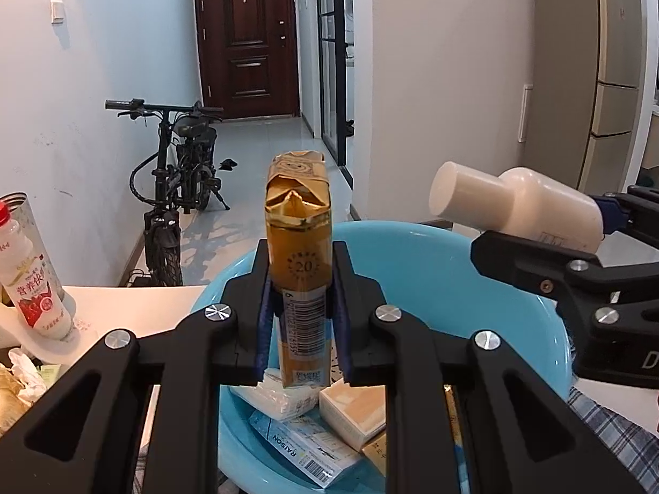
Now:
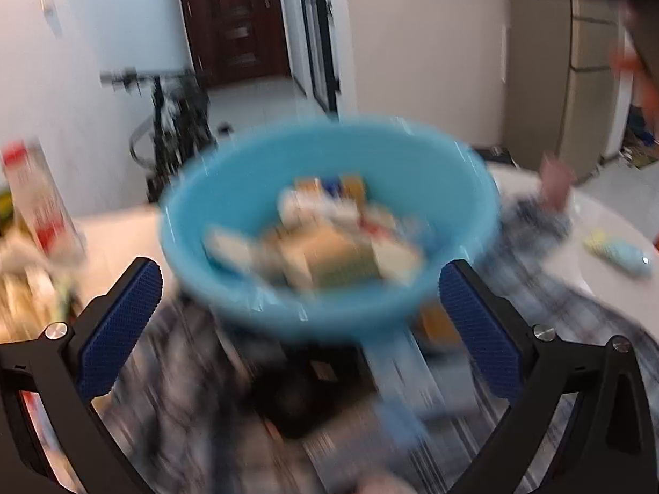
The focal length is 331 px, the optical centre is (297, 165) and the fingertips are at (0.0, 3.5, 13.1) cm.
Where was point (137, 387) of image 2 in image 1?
out of view
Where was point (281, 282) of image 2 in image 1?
[317, 423]
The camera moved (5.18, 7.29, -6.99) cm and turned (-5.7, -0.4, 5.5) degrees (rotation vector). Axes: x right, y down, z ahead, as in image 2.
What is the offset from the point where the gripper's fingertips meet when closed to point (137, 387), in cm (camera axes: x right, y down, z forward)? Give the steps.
In image 1: out of view, so can't triangulate
Estimated depth ≈ 20.9 cm
Right of the camera ≈ -13.7 cm
Down from the camera ≈ 18.9 cm
Offset = (right, down, depth) − fingertips = (-13.7, 18.9, 20.9) − (0.0, 3.5, 13.1) = (-13.7, 15.4, 7.8) cm
Between the fingers? no
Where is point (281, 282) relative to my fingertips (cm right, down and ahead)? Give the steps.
In image 1: (317, 423)
Lens distortion: too large to triangulate
Estimated depth ≈ 30.8 cm
Right of the camera ≈ -1.6 cm
Down from the camera ≈ 11.5 cm
Offset = (right, down, depth) − fingertips = (-1.6, 11.5, 30.8) − (0.0, 3.5, 13.1) = (-1.6, 8.0, 17.7) cm
Between the fingers? no
